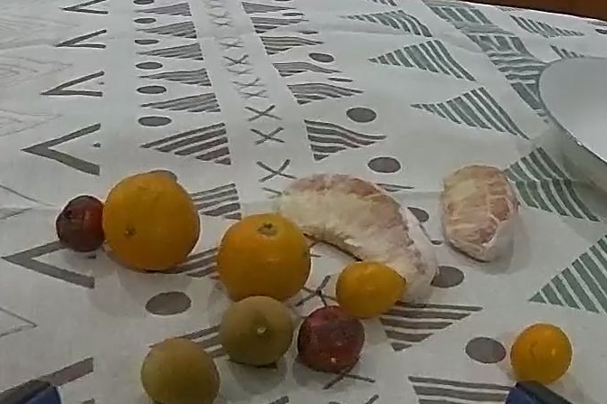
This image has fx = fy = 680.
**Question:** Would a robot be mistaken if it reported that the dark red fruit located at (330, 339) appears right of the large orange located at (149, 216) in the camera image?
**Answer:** no

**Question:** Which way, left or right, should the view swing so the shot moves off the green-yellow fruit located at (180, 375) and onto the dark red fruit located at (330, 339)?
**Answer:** right

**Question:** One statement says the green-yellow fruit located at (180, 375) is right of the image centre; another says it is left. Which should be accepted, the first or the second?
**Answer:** the second

